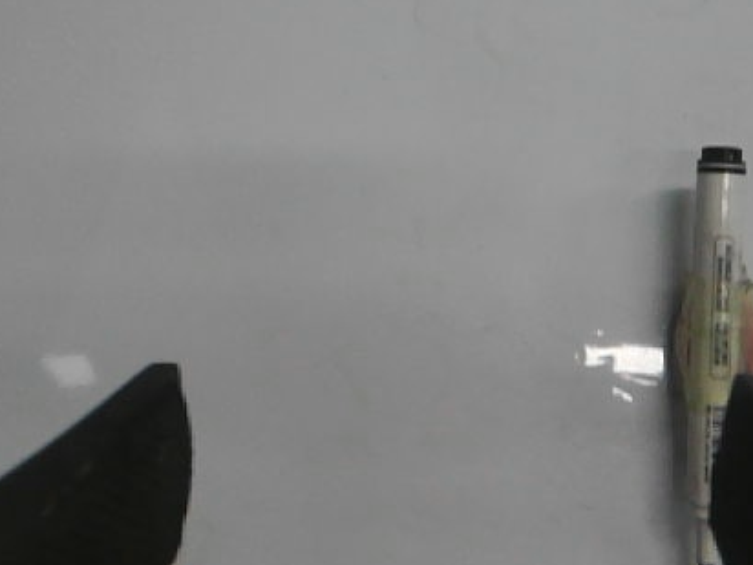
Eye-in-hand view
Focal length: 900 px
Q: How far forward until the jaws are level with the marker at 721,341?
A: 5.9 in
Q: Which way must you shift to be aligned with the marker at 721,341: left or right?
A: right
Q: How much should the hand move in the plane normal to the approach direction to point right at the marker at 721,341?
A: right by 3.4 in, then down by 3.0 in
